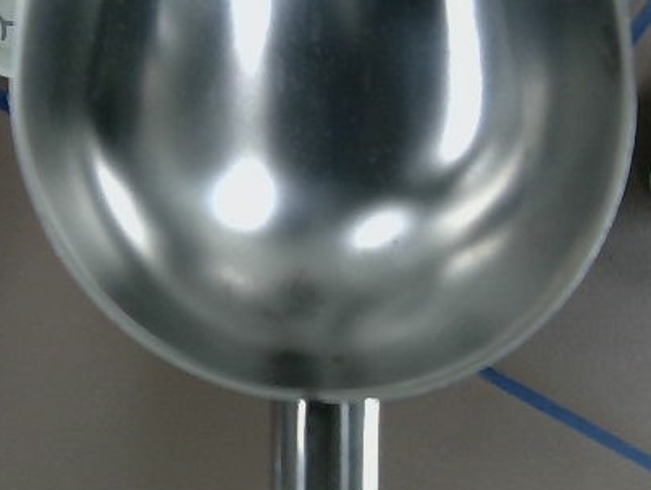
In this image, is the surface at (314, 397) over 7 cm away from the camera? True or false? True
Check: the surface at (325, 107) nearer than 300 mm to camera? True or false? True
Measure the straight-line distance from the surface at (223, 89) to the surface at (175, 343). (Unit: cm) 4.4 cm
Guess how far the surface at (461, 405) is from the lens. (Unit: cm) 48.9 cm
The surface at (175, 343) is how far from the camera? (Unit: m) 0.122 m
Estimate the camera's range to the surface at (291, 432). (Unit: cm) 11.3 cm
